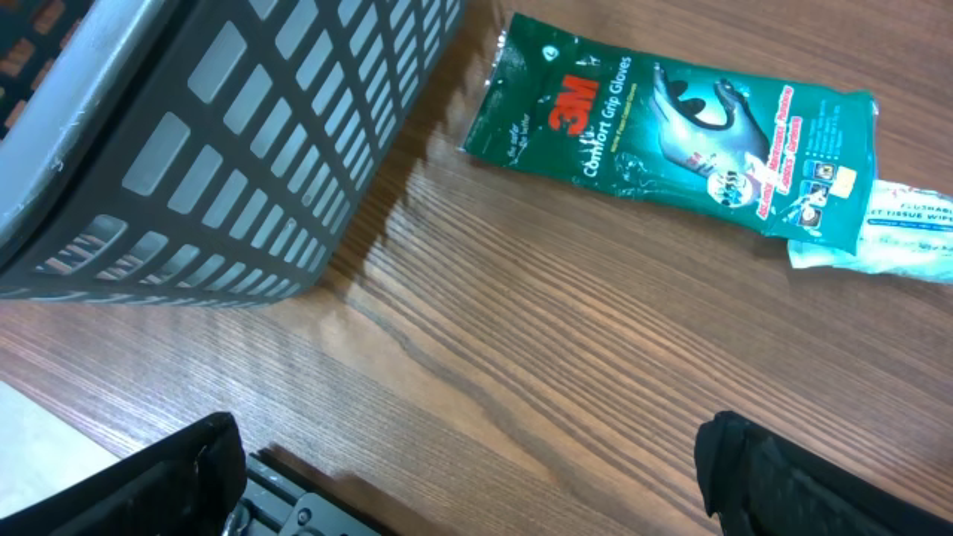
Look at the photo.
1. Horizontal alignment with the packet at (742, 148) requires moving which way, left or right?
Should be right.
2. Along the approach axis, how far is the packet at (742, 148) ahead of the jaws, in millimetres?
Close to 304 millimetres.
